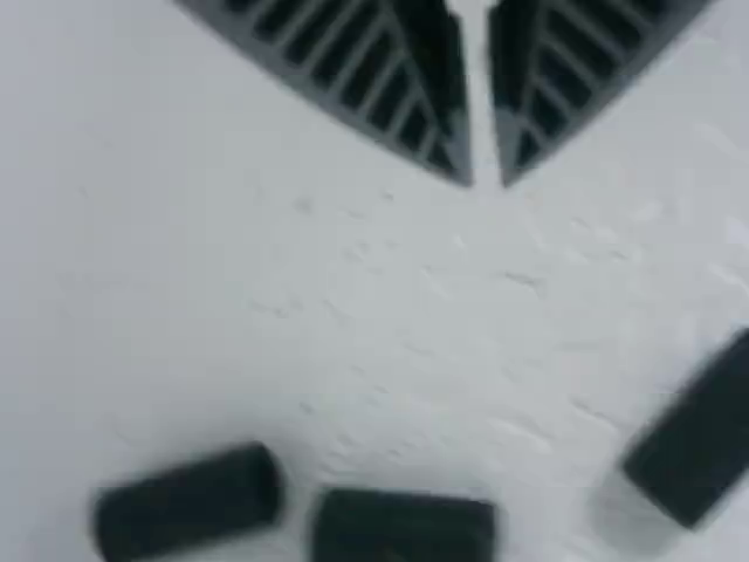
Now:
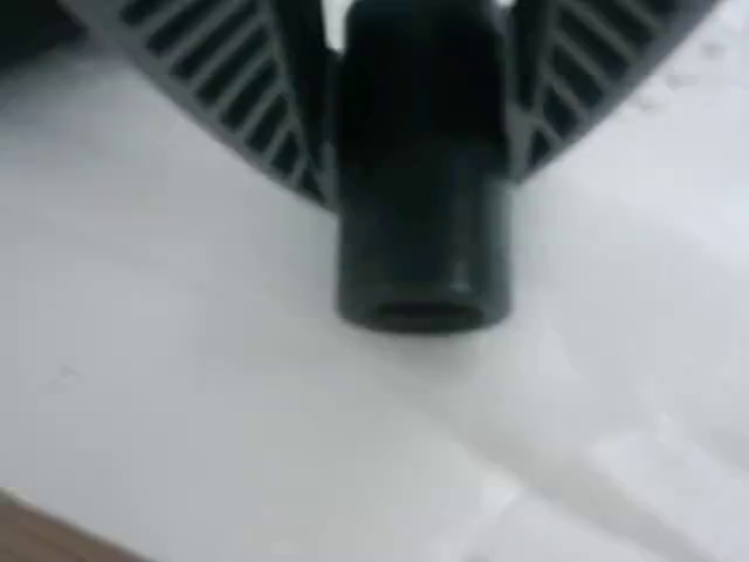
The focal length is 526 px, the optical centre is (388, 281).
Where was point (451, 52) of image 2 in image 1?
out of view
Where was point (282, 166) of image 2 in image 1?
on the gripper
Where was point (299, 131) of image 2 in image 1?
on the gripper
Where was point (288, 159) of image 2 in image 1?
on the gripper
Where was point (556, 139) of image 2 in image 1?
on the gripper
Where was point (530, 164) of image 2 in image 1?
on the gripper
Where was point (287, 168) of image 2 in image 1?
on the gripper
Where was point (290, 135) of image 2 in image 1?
on the gripper
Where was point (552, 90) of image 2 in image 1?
on the gripper
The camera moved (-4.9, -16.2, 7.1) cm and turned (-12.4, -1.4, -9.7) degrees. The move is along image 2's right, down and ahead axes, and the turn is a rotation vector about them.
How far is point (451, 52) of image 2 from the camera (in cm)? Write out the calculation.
Match in image 1: out of view, so can't triangulate
Depth ≈ 10.3 cm
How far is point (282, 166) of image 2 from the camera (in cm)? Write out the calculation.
Match in image 1: it moves with the camera, so can't triangulate
Depth ≈ 10.7 cm
